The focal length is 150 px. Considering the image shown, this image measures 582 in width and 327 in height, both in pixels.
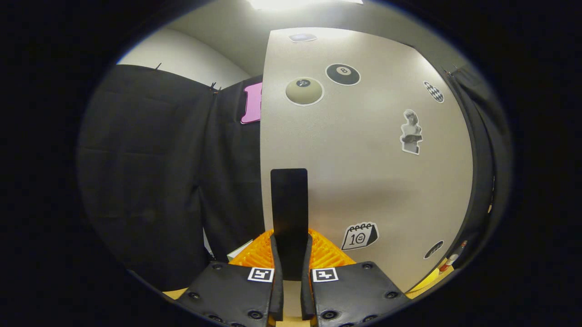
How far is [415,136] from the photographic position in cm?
13.8

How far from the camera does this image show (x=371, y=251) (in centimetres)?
14.7

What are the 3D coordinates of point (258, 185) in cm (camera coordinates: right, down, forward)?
(-19.4, 10.0, 76.6)

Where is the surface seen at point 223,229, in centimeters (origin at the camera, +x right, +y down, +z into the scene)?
(-44.5, 42.5, 78.1)

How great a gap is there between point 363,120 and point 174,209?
3.176 ft

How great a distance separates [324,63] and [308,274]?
265mm

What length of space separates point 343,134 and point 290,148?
0.06 m

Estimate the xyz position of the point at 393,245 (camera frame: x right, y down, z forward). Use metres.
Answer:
(0.132, 0.118, 0.142)

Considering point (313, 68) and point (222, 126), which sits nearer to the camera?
point (313, 68)

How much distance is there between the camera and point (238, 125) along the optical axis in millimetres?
833

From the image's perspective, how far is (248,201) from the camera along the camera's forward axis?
30.44 inches

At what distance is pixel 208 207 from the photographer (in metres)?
0.81

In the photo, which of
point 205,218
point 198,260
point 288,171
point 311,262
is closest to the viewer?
point 311,262

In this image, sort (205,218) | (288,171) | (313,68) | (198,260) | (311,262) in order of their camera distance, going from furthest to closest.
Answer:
(205,218) > (198,260) > (313,68) > (288,171) > (311,262)

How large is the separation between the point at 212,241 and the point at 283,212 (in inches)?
36.79

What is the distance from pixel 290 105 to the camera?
160mm

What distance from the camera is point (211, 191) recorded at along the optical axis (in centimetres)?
82.7

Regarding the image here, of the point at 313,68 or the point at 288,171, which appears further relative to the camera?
the point at 313,68

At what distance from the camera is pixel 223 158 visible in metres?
0.84

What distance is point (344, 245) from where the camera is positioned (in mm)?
151

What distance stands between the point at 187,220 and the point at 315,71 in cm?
99.5

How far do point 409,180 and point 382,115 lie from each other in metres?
0.10

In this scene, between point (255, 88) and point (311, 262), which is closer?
point (311, 262)
